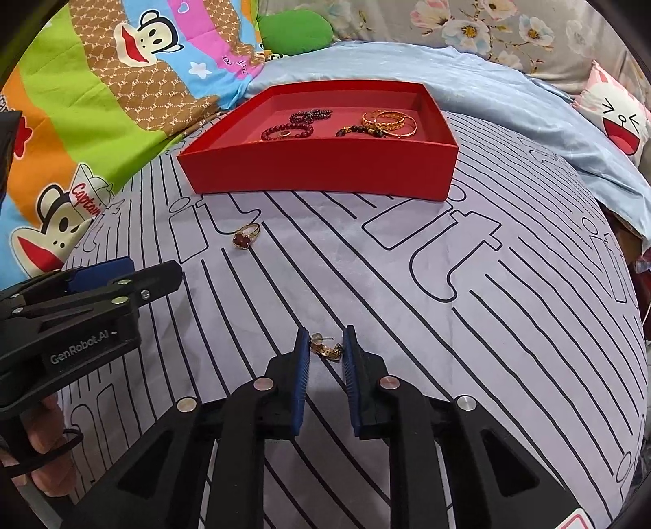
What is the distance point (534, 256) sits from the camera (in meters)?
0.142

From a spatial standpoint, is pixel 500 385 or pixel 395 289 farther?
pixel 395 289

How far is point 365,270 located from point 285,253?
0.180ft

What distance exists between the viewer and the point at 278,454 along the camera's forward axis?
0.098 meters

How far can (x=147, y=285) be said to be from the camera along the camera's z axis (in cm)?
10.6

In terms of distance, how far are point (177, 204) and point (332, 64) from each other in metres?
0.530

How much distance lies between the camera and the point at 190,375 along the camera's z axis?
126 millimetres

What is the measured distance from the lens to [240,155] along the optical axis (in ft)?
0.590

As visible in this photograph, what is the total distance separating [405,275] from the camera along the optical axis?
14.8 centimetres

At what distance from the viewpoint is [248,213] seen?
19.8cm

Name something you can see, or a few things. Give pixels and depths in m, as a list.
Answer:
- striped sheet [468,325]: 0.124 m
- small gold earring [326,350]: 0.125 m

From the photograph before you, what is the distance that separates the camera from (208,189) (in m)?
0.219

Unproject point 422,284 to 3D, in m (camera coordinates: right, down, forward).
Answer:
(0.057, 0.006, 0.143)

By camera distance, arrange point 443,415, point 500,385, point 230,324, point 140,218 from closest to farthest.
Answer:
1. point 443,415
2. point 500,385
3. point 230,324
4. point 140,218

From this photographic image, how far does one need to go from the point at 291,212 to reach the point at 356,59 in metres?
0.622

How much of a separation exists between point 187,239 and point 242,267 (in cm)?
7.0

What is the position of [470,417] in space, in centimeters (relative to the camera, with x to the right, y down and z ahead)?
(4.2, 4.2, 5.6)

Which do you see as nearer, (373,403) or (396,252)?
(373,403)
